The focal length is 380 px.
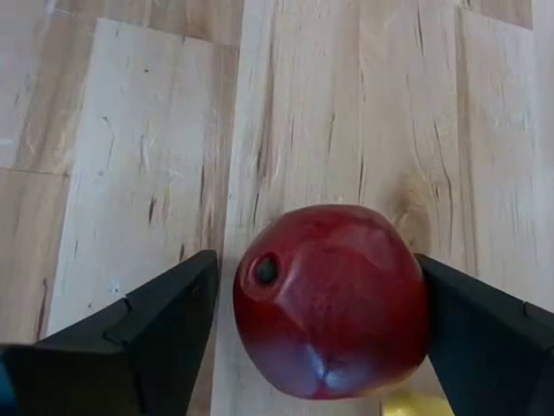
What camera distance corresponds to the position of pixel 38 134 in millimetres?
102

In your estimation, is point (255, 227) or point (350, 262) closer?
point (350, 262)

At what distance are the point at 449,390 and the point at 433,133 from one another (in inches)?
3.73

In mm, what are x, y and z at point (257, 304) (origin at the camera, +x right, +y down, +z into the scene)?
(-4, 21, 83)

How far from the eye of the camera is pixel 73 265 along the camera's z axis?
0.328ft

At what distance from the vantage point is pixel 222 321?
10.9 centimetres

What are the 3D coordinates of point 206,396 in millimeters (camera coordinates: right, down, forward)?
(-20, 53, 105)

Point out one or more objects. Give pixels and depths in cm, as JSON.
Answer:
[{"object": "red fruit", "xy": [329, 302], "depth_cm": 7.9}]

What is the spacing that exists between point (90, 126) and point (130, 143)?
1.2cm

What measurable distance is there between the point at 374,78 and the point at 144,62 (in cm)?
8.1

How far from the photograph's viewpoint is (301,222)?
88 mm

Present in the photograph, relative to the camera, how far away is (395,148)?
137mm

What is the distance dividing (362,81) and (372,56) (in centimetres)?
1.2

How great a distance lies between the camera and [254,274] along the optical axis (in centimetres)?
8.6

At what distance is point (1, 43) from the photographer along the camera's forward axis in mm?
103

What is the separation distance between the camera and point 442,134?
14.5 cm

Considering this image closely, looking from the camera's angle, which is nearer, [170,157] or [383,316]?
[383,316]

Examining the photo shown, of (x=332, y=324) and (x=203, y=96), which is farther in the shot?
(x=203, y=96)
